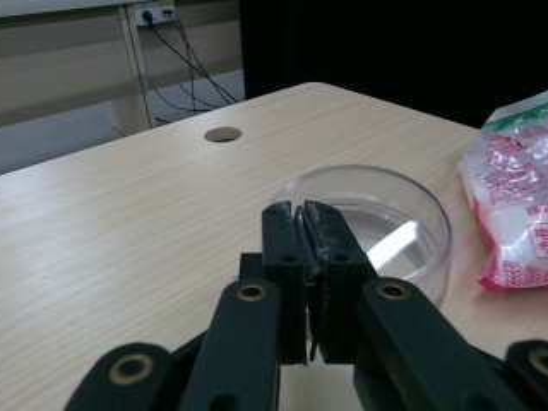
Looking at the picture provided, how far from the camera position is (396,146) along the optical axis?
452mm

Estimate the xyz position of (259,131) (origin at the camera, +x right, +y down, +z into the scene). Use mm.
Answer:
(-20, -99, 495)

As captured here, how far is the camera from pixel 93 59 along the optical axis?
1.504 meters

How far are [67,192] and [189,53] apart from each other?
148.2cm

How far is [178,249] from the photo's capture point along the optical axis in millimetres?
302

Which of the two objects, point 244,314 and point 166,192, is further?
point 166,192

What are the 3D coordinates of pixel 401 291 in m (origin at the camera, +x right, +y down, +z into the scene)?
(0.025, 0.017, 0.072)

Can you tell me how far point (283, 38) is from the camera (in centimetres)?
140.0

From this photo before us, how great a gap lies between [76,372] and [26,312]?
0.068m

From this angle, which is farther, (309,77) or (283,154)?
(309,77)

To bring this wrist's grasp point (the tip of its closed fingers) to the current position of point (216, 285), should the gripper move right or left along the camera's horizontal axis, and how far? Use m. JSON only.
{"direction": "left", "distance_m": 0.050}

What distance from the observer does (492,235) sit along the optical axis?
26.6cm

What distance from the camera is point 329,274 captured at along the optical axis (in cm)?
8.0

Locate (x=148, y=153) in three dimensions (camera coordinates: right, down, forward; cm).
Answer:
(-15.2, -6.3, 44.5)

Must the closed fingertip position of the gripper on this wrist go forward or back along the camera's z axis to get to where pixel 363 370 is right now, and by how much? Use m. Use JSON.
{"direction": "back", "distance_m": 0.040}

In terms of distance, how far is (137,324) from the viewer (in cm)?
24.1

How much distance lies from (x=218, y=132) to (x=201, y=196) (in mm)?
154

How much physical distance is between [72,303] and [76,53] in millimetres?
1520

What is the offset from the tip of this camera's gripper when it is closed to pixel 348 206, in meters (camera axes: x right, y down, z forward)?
(0.026, -0.007, 0.057)

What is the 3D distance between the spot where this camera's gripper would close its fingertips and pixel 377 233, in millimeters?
67

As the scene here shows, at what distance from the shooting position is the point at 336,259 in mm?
82

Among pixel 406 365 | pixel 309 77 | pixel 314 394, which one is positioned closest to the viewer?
pixel 406 365

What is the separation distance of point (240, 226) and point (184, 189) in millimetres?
88

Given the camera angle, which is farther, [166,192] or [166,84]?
[166,84]

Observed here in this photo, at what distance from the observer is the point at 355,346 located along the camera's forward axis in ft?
0.261

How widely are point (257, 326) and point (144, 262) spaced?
25.0 cm

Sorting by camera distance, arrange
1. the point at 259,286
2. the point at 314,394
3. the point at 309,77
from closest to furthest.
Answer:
the point at 259,286
the point at 314,394
the point at 309,77
